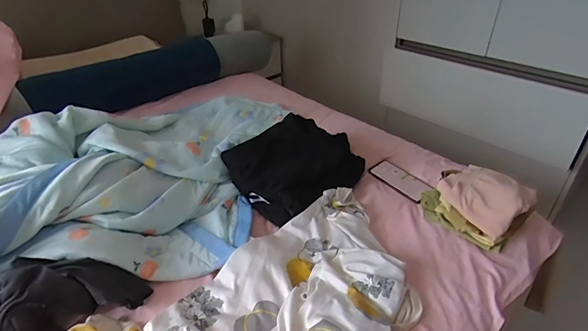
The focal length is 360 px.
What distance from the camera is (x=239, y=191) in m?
0.899

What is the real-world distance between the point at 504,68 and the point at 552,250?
2.530 ft

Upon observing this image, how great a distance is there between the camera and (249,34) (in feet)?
5.489

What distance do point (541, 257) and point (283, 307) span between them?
1.915 ft

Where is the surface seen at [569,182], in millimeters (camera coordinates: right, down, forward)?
(993, 61, 1299)

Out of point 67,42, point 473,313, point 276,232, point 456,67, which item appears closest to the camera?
point 473,313

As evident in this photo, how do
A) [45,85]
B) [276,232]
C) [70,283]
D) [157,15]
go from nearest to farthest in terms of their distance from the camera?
[70,283] → [276,232] → [45,85] → [157,15]

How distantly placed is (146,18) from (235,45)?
0.577 meters

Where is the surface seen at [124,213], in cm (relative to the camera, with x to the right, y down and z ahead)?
(-34.9, 9.9, 74.1)

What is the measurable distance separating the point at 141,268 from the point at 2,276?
20.5cm

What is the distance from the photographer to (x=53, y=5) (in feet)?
5.492

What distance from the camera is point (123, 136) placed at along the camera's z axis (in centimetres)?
89.6

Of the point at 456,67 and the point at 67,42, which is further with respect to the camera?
the point at 67,42

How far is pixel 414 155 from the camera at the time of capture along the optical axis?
101.9 centimetres

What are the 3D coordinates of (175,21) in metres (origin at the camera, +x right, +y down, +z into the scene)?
(-0.660, -0.798, 2.006)

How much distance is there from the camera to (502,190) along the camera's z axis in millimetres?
765

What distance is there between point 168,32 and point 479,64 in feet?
5.181

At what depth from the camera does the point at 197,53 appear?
1.479 metres

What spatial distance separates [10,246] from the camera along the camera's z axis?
62.7 cm

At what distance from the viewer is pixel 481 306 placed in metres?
0.649

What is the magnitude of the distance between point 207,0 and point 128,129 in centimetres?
156.3

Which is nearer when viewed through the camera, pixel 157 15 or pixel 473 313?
pixel 473 313

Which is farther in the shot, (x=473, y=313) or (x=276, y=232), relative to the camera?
(x=276, y=232)
